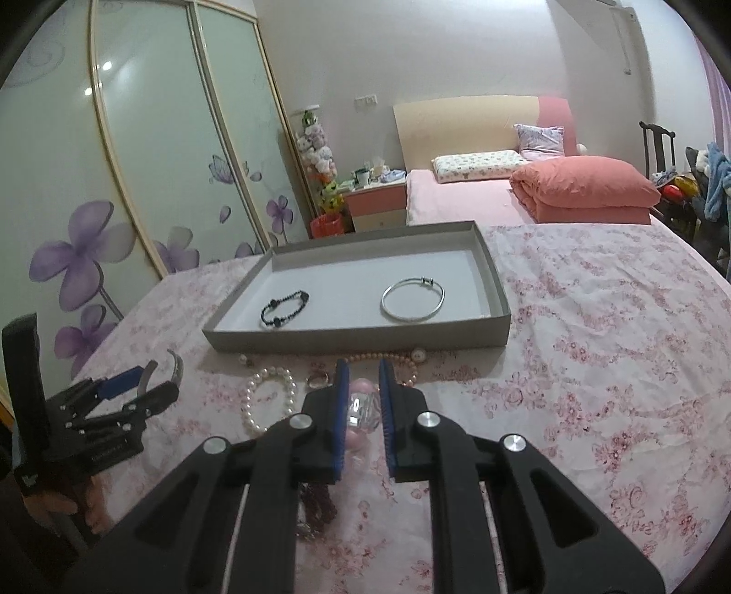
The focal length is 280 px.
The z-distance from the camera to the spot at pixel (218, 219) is 51.4 in.
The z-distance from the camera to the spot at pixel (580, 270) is 10.6 in.
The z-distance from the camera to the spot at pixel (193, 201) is 44.3 in.
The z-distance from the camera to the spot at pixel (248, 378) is 10.3 in.
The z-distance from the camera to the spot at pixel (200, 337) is 13.4 in.
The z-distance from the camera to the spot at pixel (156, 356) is 12.9 in.
